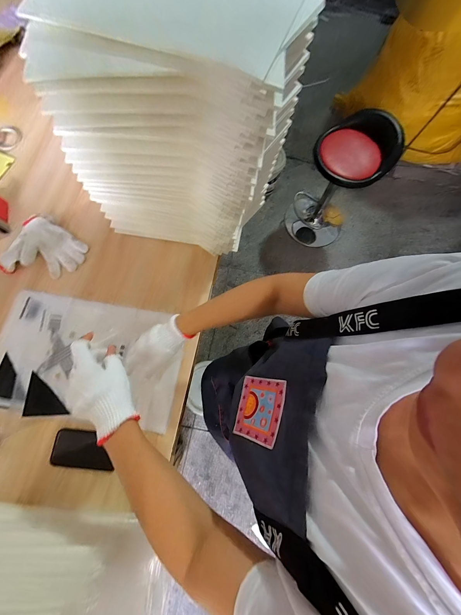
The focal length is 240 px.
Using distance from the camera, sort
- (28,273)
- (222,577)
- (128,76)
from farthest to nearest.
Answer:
(28,273) → (128,76) → (222,577)

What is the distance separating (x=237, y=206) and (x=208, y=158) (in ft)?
0.378

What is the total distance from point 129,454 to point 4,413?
51.4 centimetres

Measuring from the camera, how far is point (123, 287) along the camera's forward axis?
0.684 metres

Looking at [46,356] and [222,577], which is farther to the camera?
[46,356]

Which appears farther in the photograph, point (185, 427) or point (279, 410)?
point (185, 427)

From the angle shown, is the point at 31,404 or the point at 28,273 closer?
the point at 31,404

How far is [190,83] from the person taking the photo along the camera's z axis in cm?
33.8

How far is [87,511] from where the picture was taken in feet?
1.612

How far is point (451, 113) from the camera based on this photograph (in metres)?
1.429

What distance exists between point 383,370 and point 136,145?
1.648ft

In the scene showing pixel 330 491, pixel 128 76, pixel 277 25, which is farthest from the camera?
pixel 277 25

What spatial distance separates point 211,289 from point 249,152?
38.2 centimetres

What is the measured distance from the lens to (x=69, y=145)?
0.447 meters

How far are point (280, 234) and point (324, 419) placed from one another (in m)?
1.647

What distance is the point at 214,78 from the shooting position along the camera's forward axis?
326mm

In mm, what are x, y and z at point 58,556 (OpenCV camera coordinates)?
(-252, 365, 351)

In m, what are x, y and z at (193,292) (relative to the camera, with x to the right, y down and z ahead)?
(-0.108, -0.044, 0.703)

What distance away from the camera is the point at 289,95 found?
0.496 meters

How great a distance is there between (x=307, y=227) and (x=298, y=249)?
157 mm

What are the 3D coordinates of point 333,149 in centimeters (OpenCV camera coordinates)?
(51.9, -79.4, 120.7)

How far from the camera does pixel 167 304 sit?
2.259ft

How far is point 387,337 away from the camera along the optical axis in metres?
0.228
